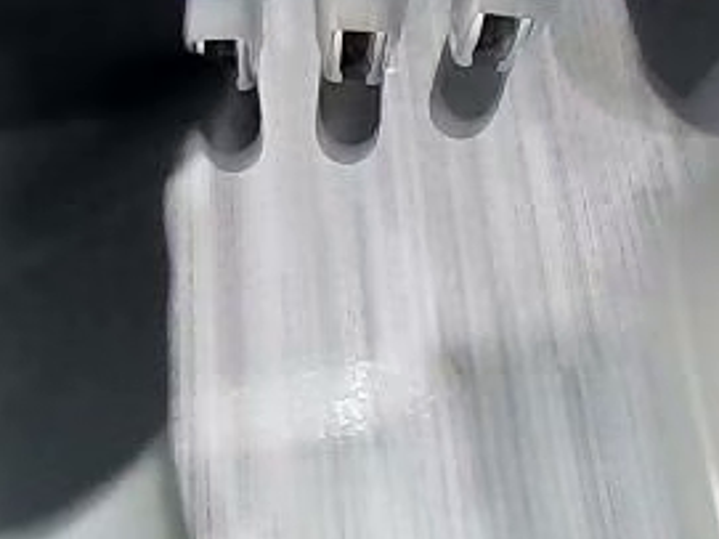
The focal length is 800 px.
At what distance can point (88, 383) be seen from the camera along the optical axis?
88 mm

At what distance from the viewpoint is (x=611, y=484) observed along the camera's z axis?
0.575 m

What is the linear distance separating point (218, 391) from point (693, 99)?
0.451 metres

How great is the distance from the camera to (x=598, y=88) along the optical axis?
2.054 ft

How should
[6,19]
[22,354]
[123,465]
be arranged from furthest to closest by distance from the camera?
[123,465] > [22,354] > [6,19]

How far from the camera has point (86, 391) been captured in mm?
89

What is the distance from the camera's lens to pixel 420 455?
633 mm

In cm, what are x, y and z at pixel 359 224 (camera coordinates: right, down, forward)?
(-0.1, -4.0, 69.0)

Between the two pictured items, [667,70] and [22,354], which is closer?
[22,354]

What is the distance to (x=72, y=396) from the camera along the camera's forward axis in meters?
0.088

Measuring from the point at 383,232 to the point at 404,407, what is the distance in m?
0.144

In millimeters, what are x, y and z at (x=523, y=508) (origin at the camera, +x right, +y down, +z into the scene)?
(114, 167, 596)

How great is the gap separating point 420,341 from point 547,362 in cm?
9.9

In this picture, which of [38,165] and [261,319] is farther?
[261,319]

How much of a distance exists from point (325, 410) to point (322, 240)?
0.144 meters

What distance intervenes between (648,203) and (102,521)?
551mm

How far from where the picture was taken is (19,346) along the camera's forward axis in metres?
0.078

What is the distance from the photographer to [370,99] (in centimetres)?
14.9

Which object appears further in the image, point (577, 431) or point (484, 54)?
point (577, 431)

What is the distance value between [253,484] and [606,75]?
0.437 meters

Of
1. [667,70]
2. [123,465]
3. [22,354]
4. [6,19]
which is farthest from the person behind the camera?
[667,70]

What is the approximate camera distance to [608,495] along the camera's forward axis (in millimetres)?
575

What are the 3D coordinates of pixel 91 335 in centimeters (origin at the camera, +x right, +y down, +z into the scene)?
(-2.6, 0.6, 7.7)
